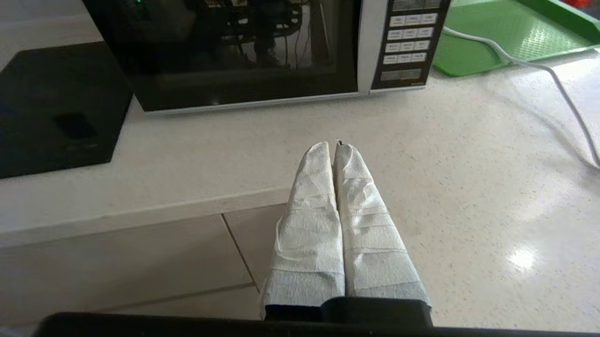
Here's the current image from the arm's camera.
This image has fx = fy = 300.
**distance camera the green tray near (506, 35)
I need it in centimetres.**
72.1 centimetres

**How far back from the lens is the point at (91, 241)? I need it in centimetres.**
47.0 centimetres

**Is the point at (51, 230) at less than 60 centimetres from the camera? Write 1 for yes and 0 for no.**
1

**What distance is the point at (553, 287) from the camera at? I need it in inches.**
13.8 inches

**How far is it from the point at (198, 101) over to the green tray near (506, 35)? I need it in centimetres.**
73.4 centimetres

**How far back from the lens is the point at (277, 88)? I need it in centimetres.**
53.2 centimetres

